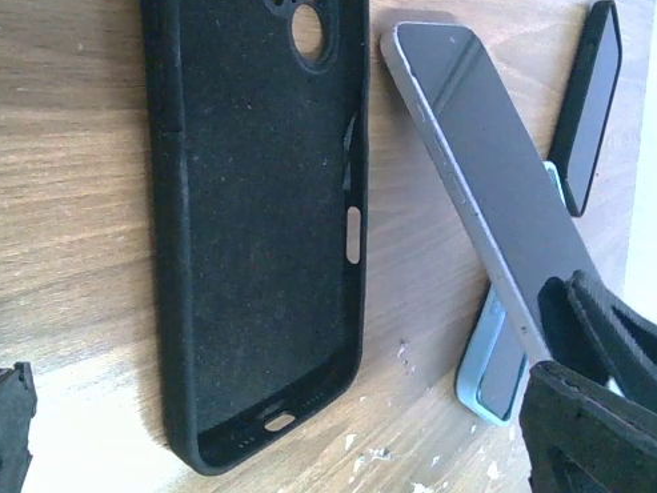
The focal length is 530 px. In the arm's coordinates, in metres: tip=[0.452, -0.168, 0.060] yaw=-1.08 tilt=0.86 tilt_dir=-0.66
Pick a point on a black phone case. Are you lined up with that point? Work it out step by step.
Black phone case: at (260, 135)
Where the gripper would land if lowered vertically: (136, 336)
Error right in the picture: about 0.037 m
Error up in the picture: about 0.048 m
Picture right, in the arm's axes = (cos(yaw), sin(yaw)) = (cos(-1.08), sin(-1.08)) = (0.471, -0.882)
Picture up, in the arm's axes = (-sin(yaw), cos(yaw)) = (0.882, 0.471)
Move = error right * picture right + error up * picture up = 0.037 * (0.471, -0.882) + 0.048 * (0.882, 0.471) = (0.060, -0.010) m
New position = tip + move = (0.452, -0.168) + (0.060, -0.010) = (0.512, -0.178) m
Distance to move = sqrt(0.060^2 + (-0.010)^2) = 0.061 m
Lined up (within 0.02 m)? 0.061 >= 0.02, so no
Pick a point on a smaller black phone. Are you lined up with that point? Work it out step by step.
Smaller black phone: at (580, 135)
Where the gripper would land if lowered vertically: (136, 336)
Error right in the picture: about 0.336 m
Error up in the picture: about 0.049 m
Picture right, in the arm's axes = (cos(yaw), sin(yaw)) = (cos(-1.08), sin(-1.08)) = (0.471, -0.882)
Picture up, in the arm's axes = (-sin(yaw), cos(yaw)) = (0.882, 0.471)
Move = error right * picture right + error up * picture up = 0.336 * (0.471, -0.882) + 0.049 * (0.882, 0.471) = (0.201, -0.273) m
New position = tip + move = (0.452, -0.168) + (0.201, -0.273) = (0.653, -0.441) m
Distance to move = sqrt(0.201^2 + (-0.273)^2) = 0.339 m
Lined up (within 0.02 m)? 0.339 >= 0.02, so no
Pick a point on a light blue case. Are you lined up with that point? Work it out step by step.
Light blue case: at (493, 317)
Where the gripper would land if lowered vertically: (136, 336)
Error right in the picture: about 0.208 m
Error up in the picture: about -0.048 m (measured in the arm's xy plane; from this camera angle, the point appears above the landing spot)
Picture right, in the arm's axes = (cos(yaw), sin(yaw)) = (cos(-1.08), sin(-1.08)) = (0.471, -0.882)
Picture up, in the arm's axes = (-sin(yaw), cos(yaw)) = (0.882, 0.471)
Move = error right * picture right + error up * picture up = 0.208 * (0.471, -0.882) + (-0.048) * (0.882, 0.471) = (0.056, -0.206) m
New position = tip + move = (0.452, -0.168) + (0.056, -0.206) = (0.508, -0.374) m
Distance to move = sqrt(0.056^2 + (-0.206)^2) = 0.213 m
Lined up (within 0.02 m)? 0.213 >= 0.02, so no
